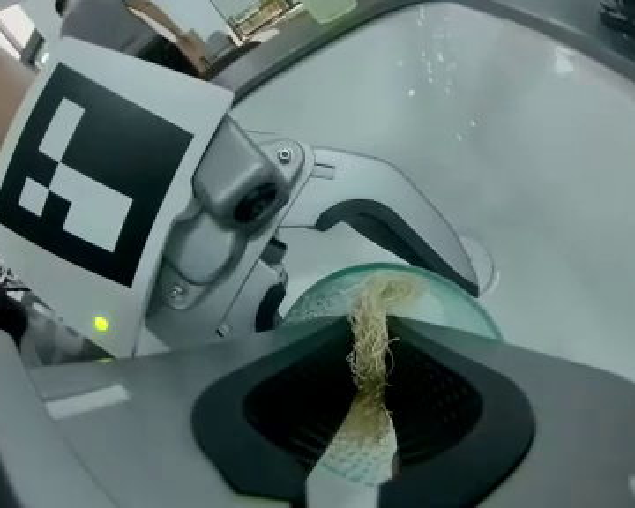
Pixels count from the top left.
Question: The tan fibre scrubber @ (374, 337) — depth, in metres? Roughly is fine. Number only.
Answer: 0.10

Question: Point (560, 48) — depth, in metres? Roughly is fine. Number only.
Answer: 0.08

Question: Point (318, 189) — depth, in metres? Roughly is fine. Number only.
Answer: 0.11

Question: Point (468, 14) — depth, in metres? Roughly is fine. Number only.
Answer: 0.14

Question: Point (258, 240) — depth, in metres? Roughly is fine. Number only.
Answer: 0.10

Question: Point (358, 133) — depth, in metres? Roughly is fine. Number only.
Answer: 0.19

